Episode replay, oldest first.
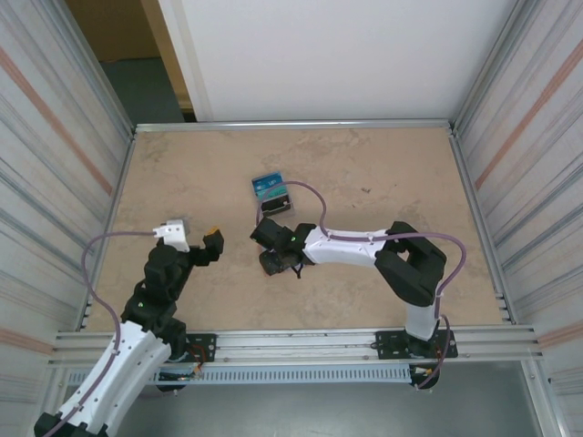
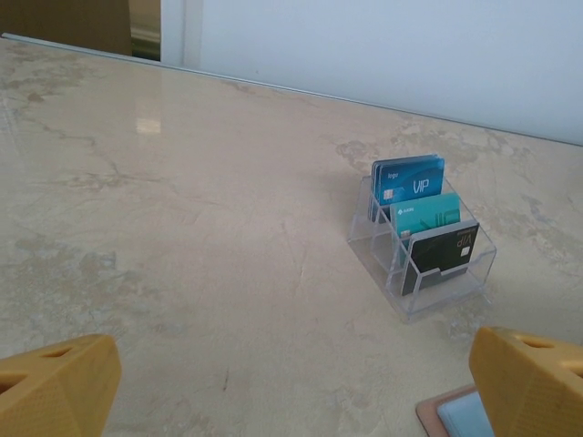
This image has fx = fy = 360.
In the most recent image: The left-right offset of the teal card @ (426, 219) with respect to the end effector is 13 centimeters to the right.
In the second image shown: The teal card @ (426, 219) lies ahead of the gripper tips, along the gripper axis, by 22 centimeters.
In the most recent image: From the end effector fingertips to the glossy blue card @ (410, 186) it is 28 centimeters.
